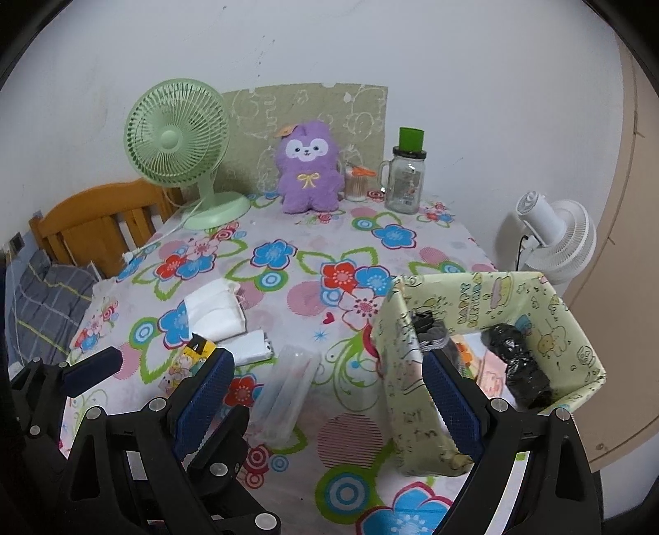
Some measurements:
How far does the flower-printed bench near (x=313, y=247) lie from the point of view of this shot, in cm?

approx. 42.4 cm

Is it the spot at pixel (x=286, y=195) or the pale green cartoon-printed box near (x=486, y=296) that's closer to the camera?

the pale green cartoon-printed box near (x=486, y=296)

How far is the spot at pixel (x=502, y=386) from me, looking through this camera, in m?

approx. 0.193 m

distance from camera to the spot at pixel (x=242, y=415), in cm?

approx. 11.0 cm

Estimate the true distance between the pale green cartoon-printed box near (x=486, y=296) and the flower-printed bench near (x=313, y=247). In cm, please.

approx. 28.3 cm

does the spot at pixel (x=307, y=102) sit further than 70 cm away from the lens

no

